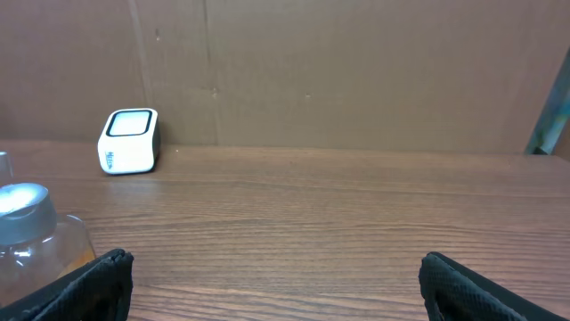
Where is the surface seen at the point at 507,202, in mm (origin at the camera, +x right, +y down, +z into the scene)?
(353, 68, 449)

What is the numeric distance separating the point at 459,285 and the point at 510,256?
364 mm

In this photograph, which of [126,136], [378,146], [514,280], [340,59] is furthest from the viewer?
[378,146]

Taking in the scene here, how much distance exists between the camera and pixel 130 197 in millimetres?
453

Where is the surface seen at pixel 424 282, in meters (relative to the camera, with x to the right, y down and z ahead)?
(0.046, 0.040, 0.094)

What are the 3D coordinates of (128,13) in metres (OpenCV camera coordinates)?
(-0.292, -0.276, 0.543)

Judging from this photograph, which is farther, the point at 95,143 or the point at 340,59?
the point at 95,143

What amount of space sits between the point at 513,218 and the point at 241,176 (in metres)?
0.422

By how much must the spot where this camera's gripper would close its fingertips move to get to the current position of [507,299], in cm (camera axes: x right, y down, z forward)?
(5.0, -0.4, -3.1)

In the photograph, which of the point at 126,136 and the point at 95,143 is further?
the point at 95,143

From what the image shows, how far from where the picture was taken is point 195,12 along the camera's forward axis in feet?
1.756

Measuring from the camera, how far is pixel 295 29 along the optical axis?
1.766ft

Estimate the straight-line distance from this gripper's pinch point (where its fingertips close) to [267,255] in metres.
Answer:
0.264

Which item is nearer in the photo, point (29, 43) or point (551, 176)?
point (551, 176)

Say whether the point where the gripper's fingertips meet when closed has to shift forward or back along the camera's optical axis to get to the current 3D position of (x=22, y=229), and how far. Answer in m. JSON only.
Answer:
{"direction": "forward", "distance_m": 0.070}

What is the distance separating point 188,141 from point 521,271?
1.989 feet

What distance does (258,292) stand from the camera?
0.979ft

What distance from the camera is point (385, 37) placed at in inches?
21.03

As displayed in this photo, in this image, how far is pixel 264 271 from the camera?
323 mm

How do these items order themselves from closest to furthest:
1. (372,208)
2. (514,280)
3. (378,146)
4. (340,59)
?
1. (514,280)
2. (372,208)
3. (340,59)
4. (378,146)

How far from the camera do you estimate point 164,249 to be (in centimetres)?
35.2

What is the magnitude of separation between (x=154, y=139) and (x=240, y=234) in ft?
0.888

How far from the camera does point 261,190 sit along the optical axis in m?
0.477

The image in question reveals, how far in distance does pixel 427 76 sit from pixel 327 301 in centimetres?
47.1

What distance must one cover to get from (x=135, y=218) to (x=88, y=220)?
6.5cm

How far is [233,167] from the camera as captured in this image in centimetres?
55.0

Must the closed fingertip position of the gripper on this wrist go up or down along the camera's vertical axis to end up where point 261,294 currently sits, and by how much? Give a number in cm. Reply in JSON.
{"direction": "down", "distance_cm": 10.4}
